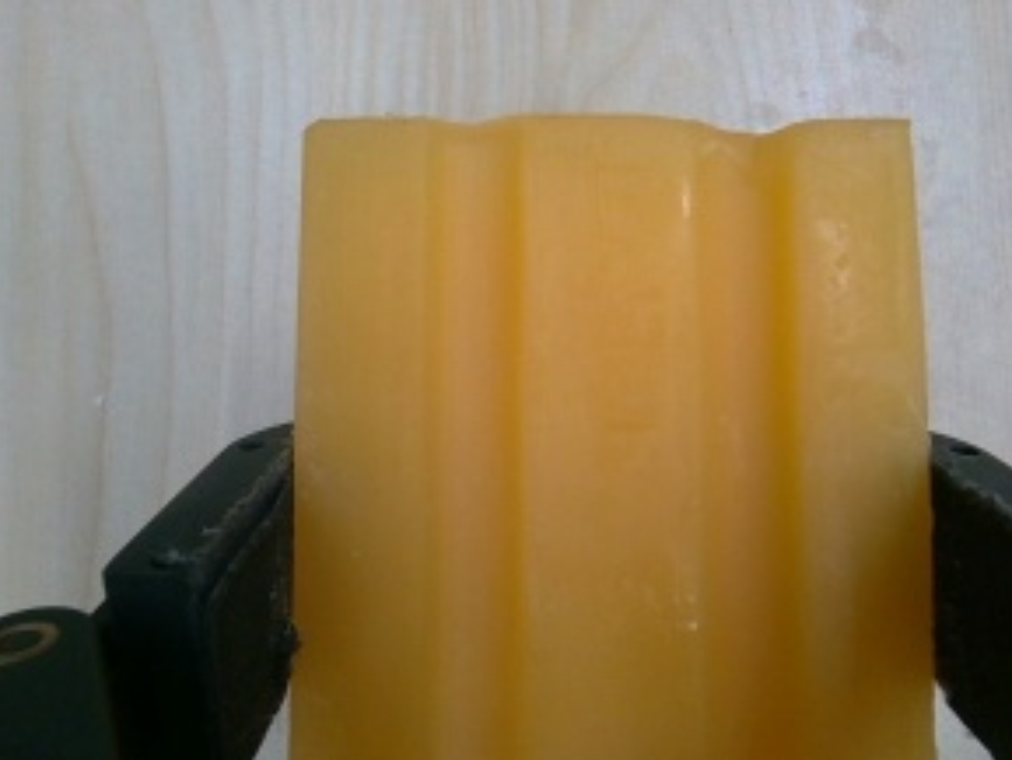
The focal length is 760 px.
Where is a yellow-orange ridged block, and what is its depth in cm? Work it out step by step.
Position in the image: (614, 513)
Edge pixels: (299, 478), (926, 478)
Size in the image = 926 - 299 = 627 px
Physical size ≈ 6.3 cm
Distance = focal length × physical size / size in the image = 760 × 6.3 / 627 = 7.6 cm
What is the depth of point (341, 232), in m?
0.076
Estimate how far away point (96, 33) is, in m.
0.177
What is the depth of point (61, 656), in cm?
6.2
